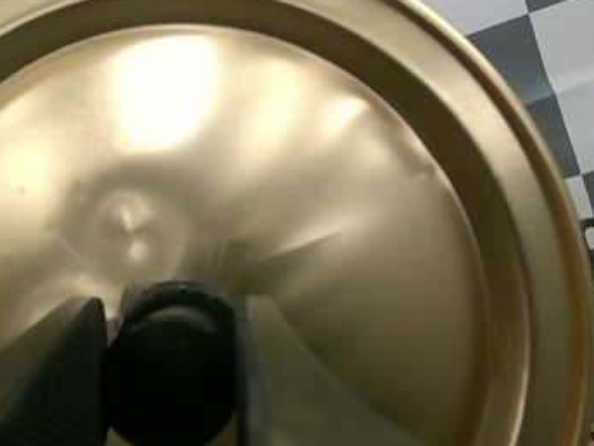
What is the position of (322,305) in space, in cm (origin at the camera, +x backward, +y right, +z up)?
(-15.1, 0.5, -1.8)

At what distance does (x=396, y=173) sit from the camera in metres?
0.154

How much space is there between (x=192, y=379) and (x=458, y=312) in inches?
2.52

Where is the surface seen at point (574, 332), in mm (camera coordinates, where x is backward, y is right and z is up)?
(-149, 58, -23)

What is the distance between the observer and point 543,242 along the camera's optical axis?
0.486 feet

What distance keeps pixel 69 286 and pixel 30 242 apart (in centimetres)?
1.3

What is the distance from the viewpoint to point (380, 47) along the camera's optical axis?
0.483 ft

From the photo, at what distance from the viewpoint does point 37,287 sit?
5.77 inches

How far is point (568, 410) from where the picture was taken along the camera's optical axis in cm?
14.9

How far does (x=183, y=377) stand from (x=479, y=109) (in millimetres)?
83

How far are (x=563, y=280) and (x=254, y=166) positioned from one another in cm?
7.0

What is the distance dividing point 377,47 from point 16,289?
96mm

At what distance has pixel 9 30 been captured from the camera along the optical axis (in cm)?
14.2

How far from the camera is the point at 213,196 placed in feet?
0.491

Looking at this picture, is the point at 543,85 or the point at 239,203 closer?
the point at 239,203

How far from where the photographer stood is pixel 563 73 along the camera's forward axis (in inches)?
24.19

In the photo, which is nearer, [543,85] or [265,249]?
[265,249]

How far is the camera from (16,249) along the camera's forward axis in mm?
147

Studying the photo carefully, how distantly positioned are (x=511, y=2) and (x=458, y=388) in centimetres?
52.5

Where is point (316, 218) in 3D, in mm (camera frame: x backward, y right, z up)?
(-151, 4, 1)
